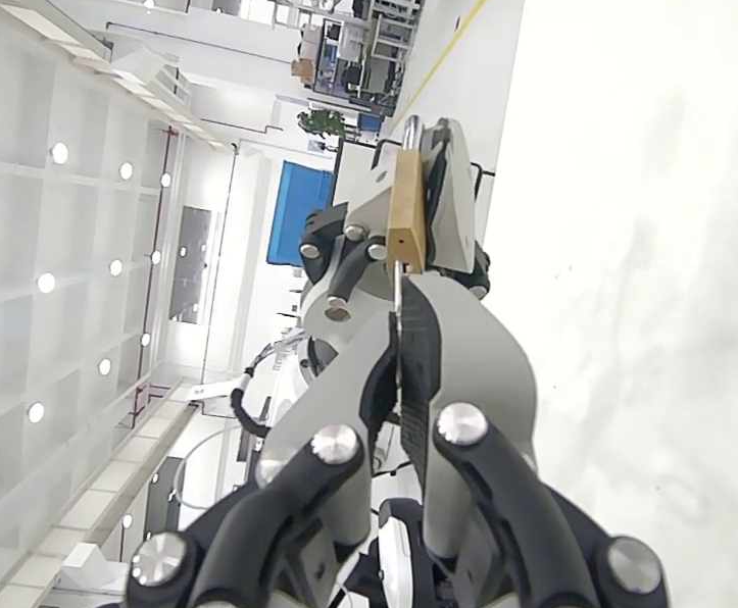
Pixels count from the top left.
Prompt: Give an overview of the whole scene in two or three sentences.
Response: A grey and black gripper in the foreground holds a thin metal piece, apparently a key, up to a brass padlock held by another gripper. A plain white surface fills the right side of the view. The rest is a bright room turned on its side, with round ceiling lights on the left and a green plant, a blue panel and cluttered shelving or equipment in the background.

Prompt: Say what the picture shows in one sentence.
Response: Two robot grippers face each other, with a brass padlock held in the far one and what looks like a key in the near one.

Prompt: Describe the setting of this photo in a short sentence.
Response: It is a bright, white indoor space that looks like a lab or workshop, seen sideways.

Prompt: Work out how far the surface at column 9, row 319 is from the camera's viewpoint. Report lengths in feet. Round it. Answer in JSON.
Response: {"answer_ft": 14}

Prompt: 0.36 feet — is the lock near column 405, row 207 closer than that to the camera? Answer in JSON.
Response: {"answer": false}

